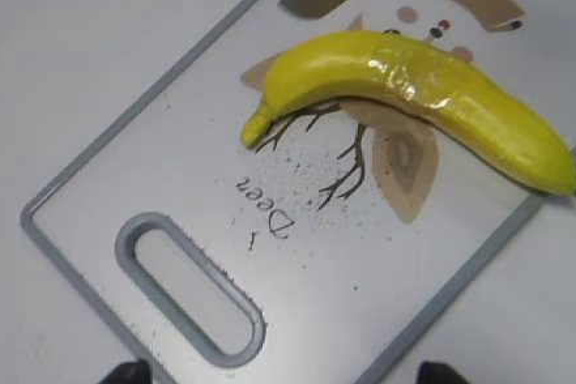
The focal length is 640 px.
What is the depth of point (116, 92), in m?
0.41
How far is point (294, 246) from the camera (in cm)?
36.5
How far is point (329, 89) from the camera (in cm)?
36.8
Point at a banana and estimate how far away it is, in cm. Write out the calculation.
Pixel: (392, 69)
Edge pixels: (265, 81), (547, 125)
Size in pixels = √((547 − 265)² + (125 − 81)²) = 285 px
True size ≈ 15.3 cm
Depth = focal length × true size / size in pixels = 640 × 15.3 / 285 = 34.4 cm
